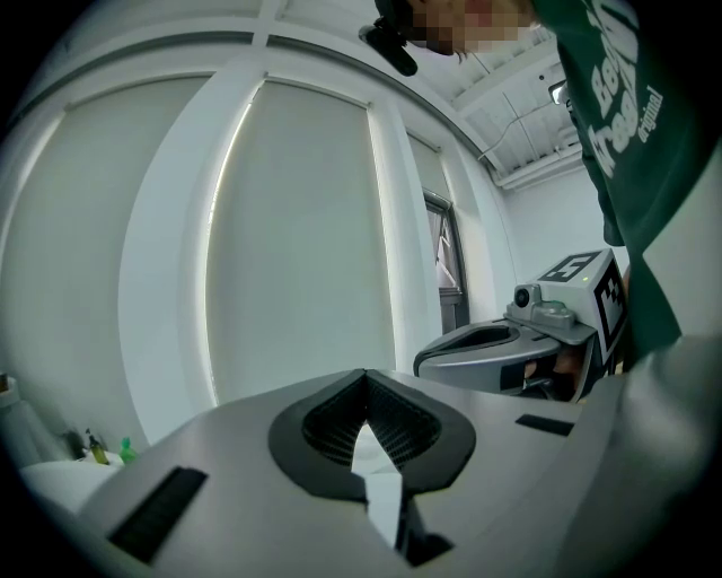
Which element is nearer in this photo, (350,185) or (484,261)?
(350,185)

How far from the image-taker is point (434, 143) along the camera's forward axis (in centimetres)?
120.5

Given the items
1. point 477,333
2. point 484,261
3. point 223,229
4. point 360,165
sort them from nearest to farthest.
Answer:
point 477,333 → point 223,229 → point 360,165 → point 484,261

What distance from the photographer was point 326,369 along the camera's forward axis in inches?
24.03

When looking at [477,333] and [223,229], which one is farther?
[223,229]

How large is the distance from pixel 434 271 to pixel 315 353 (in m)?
0.59

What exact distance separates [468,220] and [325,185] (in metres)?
1.23

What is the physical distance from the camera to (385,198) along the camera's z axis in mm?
852

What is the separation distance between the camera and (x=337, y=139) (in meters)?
0.75

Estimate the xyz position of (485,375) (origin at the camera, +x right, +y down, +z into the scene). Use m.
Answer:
(0.080, 0.055, 0.088)

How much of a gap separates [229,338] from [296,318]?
0.777ft

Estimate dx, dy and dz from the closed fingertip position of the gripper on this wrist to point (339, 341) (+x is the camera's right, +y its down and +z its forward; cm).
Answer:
(-9.5, 15.4, 54.1)

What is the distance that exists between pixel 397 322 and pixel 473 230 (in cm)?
109.3

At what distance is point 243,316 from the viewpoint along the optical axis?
0.50 metres

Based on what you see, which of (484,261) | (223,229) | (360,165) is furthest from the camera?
(484,261)

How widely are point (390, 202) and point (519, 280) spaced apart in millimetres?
1738

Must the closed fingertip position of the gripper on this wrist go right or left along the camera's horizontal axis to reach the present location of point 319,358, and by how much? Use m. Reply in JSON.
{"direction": "left", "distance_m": 0.163}

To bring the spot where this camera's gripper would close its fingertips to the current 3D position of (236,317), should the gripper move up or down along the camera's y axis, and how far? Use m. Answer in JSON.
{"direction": "down", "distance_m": 0.042}

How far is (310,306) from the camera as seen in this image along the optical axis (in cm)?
61.7

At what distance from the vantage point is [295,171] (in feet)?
2.07

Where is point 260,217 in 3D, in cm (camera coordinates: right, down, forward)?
(-37.5, -26.7, 55.1)

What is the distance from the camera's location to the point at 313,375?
582 millimetres

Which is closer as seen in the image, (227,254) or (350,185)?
(227,254)

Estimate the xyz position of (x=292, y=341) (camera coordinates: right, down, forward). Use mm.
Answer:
(-244, 187, 570)

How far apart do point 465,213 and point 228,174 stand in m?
1.63

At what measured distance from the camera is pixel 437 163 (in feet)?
4.09

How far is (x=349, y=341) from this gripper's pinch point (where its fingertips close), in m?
0.59
